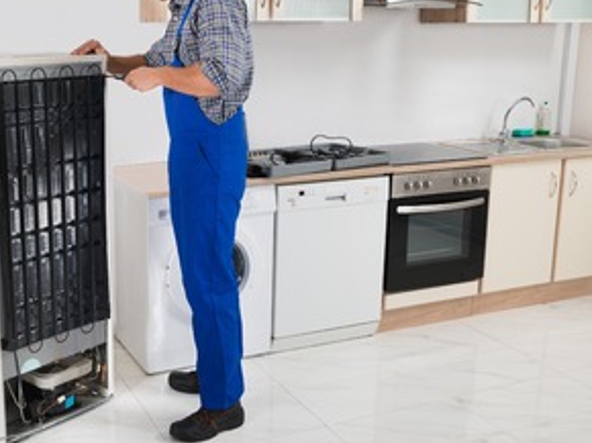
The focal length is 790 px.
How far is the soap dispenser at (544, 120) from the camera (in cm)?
450.8
